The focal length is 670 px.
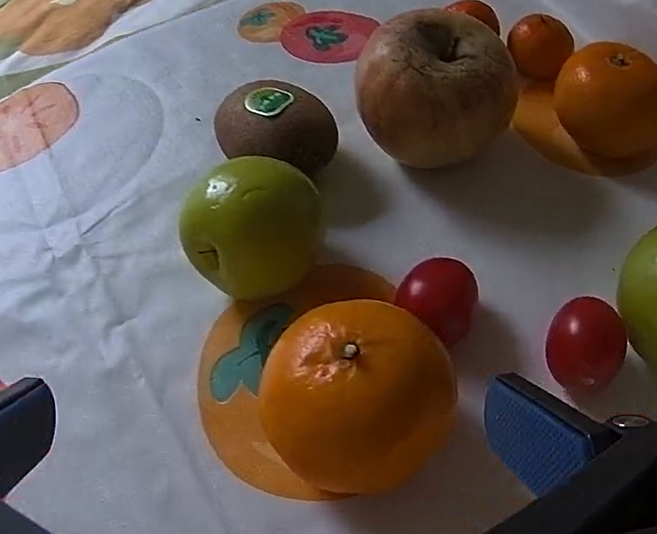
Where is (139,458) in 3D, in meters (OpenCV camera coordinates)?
(-0.066, 0.068, 0.225)

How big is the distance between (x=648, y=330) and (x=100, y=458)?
19.7cm

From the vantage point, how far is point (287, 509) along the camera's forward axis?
211 millimetres

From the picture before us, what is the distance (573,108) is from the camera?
288 mm

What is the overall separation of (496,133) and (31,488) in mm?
235

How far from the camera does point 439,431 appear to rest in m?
0.199

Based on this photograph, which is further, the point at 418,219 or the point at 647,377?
the point at 418,219

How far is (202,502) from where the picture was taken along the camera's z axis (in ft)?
0.700

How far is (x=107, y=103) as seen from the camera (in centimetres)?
36.2

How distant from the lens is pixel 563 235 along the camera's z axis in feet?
0.901

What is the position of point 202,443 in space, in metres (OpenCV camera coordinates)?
(-0.043, 0.063, 0.228)

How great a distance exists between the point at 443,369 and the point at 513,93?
136 mm

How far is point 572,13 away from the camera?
0.372 metres

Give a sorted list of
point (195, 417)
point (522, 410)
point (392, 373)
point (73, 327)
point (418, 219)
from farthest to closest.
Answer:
point (418, 219) → point (73, 327) → point (195, 417) → point (392, 373) → point (522, 410)

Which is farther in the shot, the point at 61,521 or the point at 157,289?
the point at 157,289

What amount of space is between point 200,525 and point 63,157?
0.708ft

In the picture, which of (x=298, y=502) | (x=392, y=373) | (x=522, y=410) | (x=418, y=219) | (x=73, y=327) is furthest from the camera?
(x=418, y=219)

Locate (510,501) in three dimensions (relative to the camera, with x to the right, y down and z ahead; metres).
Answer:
(0.060, 0.077, 0.206)

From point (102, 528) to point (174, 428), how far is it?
4.5 centimetres

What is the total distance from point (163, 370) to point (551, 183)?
0.616 ft

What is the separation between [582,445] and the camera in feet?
0.334

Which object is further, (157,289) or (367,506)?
(157,289)

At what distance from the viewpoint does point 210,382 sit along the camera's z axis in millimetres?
243
